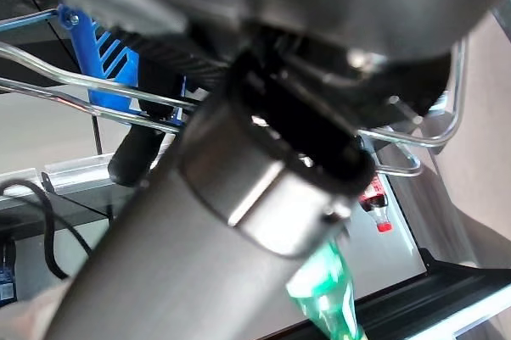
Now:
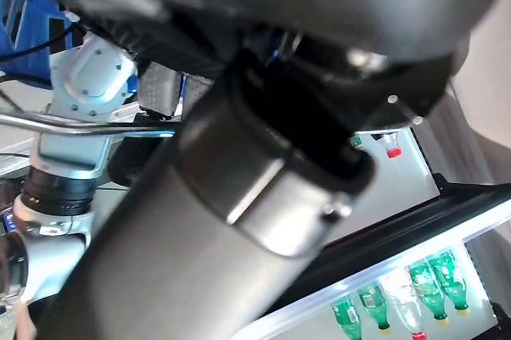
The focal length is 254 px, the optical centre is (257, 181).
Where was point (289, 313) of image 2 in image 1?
out of view
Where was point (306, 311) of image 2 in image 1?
out of view
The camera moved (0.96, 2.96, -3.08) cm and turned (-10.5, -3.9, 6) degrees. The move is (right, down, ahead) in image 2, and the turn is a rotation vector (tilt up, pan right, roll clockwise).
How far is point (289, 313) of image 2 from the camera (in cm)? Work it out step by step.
Same point in image 1: out of view, so can't triangulate
Depth by eye ≈ 44.1 cm
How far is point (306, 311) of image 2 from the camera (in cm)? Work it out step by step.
Same point in image 1: out of view, so can't triangulate
Depth by eye ≈ 44.4 cm
